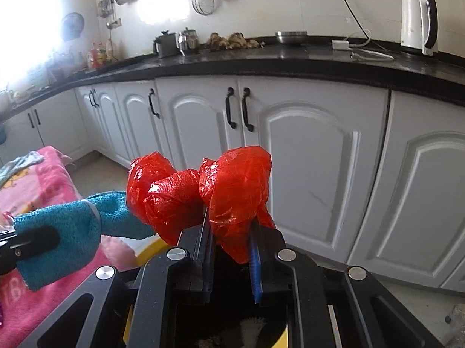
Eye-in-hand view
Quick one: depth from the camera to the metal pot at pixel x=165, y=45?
1326 millimeters
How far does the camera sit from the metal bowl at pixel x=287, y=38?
850 millimeters
